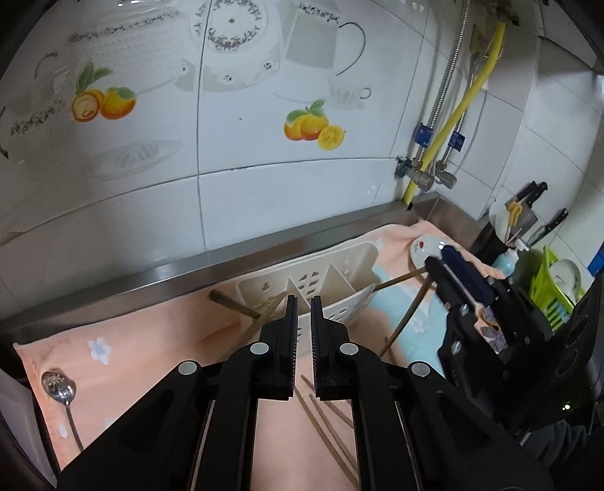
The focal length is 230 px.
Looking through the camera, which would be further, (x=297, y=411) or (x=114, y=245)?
(x=297, y=411)

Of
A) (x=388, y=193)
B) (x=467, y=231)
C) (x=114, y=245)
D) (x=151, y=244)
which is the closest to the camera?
(x=114, y=245)

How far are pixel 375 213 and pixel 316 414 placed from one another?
1.220 feet

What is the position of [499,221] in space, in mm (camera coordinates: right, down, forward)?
(599, -68, 521)

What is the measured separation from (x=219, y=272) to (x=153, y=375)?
0.187 metres

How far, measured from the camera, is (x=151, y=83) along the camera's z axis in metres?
0.131

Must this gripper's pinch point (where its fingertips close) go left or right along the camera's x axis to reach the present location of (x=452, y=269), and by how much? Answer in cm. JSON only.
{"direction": "right", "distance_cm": 11.9}

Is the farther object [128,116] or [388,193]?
[388,193]

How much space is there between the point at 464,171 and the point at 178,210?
679 mm

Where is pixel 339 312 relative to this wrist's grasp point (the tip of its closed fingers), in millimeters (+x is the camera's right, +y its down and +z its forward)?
(40, 43, 124)

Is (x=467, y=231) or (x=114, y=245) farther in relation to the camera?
(x=467, y=231)

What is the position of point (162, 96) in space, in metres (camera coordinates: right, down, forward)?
(-0.124, -0.130, 0.145)

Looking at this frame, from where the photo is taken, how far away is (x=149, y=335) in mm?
244

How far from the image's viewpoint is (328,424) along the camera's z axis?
239mm

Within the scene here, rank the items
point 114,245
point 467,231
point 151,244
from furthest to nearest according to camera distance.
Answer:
point 467,231, point 151,244, point 114,245

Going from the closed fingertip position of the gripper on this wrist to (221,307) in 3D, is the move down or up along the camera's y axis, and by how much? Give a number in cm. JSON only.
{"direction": "down", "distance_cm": 5.3}

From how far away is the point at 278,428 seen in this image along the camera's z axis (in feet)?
0.746

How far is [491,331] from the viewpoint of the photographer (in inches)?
14.57

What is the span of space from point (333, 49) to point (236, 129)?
150 mm

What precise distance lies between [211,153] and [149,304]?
0.661 feet

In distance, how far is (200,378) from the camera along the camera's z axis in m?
0.063

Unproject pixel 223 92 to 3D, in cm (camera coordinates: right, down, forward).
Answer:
(-7.6, -14.4, 17.7)

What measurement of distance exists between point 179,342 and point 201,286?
0.305 ft

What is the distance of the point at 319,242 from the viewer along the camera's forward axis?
380 millimetres

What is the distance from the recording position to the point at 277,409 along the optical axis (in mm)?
249

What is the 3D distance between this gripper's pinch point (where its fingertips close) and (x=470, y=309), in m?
0.120

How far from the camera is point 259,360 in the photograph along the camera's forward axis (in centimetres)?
7.4
